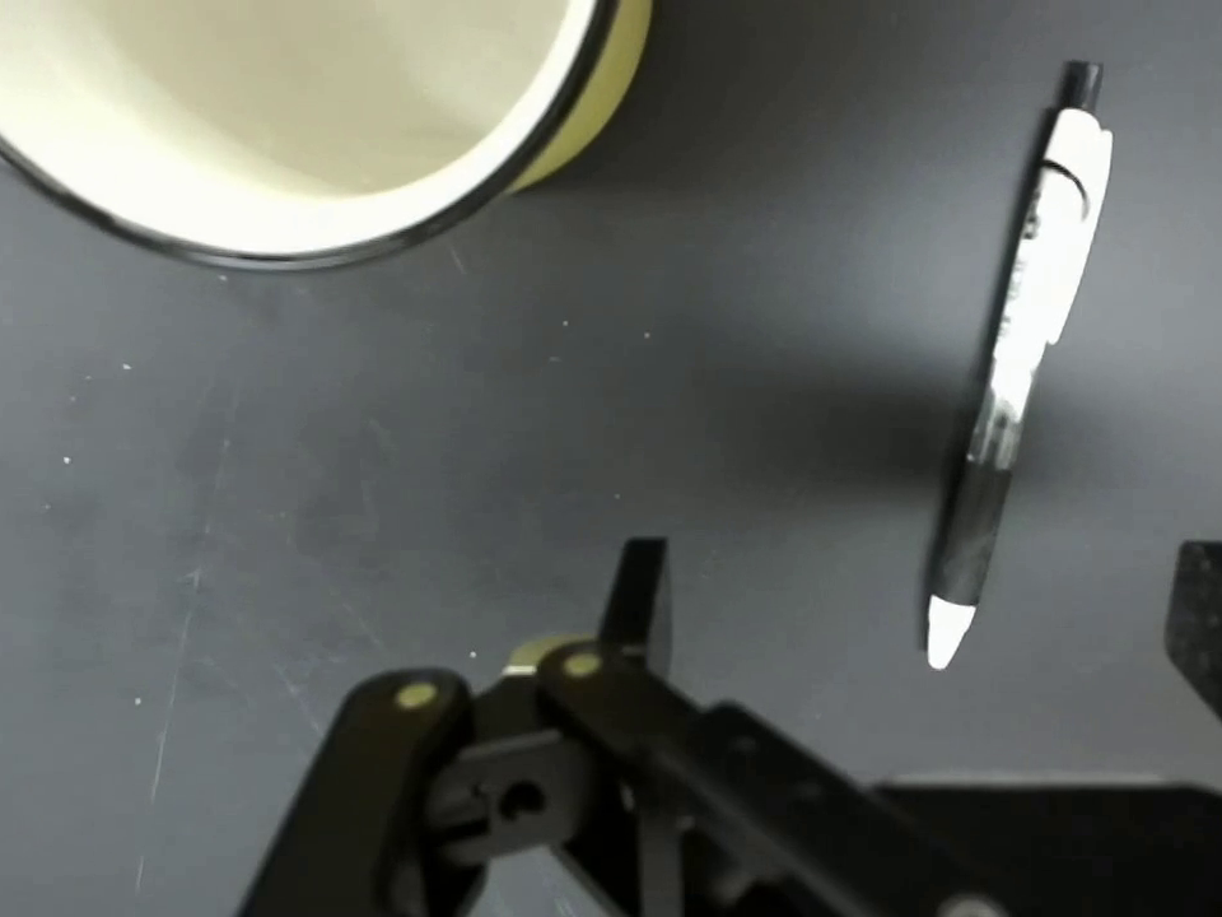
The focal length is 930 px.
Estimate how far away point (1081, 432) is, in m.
0.226
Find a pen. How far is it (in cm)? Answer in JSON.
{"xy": [1017, 363], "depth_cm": 21.5}
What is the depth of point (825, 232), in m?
0.209
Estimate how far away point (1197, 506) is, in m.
0.233
